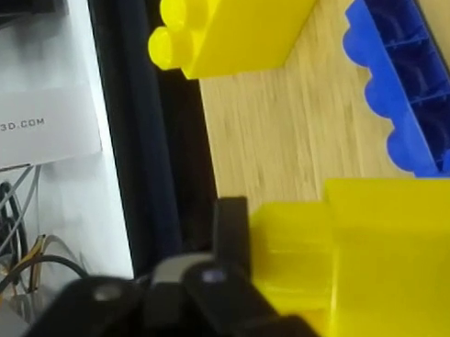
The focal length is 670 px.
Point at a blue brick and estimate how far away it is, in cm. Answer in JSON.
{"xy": [412, 95], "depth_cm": 35.2}
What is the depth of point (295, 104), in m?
0.489
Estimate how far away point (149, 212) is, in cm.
71.5
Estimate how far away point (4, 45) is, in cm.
99.8
